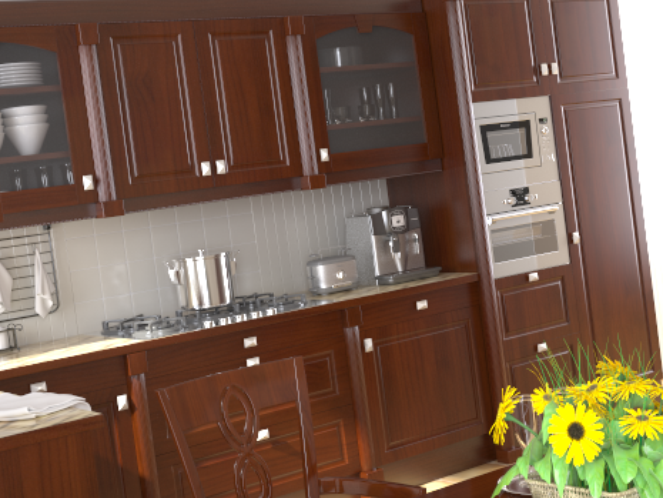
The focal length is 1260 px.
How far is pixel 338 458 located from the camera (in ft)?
16.3

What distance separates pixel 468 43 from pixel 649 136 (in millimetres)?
1817

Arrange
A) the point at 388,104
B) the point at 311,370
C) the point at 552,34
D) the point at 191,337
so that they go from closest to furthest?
the point at 191,337 < the point at 311,370 < the point at 388,104 < the point at 552,34

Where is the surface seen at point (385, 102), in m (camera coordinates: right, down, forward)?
(0.23, -0.61, 5.24)

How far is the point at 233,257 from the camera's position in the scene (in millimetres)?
5371

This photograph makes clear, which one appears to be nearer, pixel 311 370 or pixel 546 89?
pixel 311 370

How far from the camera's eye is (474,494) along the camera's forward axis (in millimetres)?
2115

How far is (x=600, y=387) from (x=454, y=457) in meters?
3.51

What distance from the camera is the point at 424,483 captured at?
17.0 feet

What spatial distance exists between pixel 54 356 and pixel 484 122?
2060mm

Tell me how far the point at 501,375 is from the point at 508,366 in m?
0.14

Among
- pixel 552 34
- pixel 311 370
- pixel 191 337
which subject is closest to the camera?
pixel 191 337

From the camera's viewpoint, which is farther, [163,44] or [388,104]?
[388,104]

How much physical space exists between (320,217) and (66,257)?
115 cm

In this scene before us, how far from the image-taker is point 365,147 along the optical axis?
518 centimetres

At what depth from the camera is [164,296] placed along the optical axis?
5204mm

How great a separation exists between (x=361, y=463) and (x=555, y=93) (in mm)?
1868

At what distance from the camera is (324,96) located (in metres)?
5.08

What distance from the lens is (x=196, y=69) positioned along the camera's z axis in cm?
478

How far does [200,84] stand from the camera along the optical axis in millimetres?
4788

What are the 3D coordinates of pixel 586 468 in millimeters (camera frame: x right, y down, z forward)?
(350, 302, 1720)

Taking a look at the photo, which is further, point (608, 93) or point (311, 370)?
point (608, 93)

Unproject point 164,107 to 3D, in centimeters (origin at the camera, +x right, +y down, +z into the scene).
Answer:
(-61, -52, 471)
